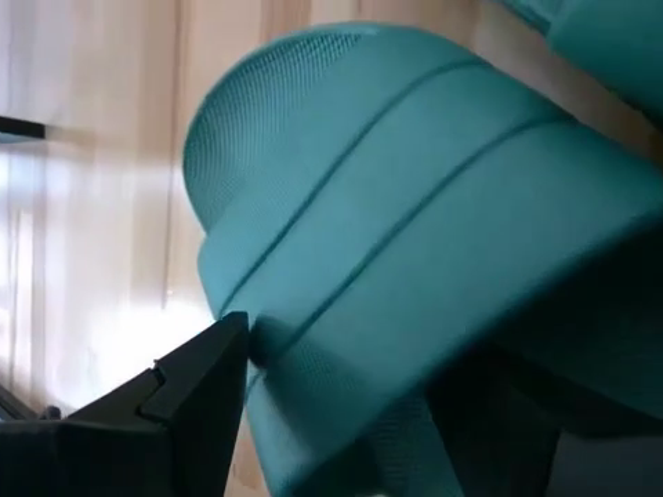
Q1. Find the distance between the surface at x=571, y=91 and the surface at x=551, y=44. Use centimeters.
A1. 4.8 centimeters

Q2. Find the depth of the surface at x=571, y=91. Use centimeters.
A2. 12.4 centimeters

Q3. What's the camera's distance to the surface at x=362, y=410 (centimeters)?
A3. 8.0 centimeters

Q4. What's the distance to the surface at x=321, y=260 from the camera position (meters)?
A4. 0.095 meters

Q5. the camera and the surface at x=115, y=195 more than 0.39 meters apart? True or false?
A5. false

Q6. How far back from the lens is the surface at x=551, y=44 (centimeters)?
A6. 8.3 centimeters

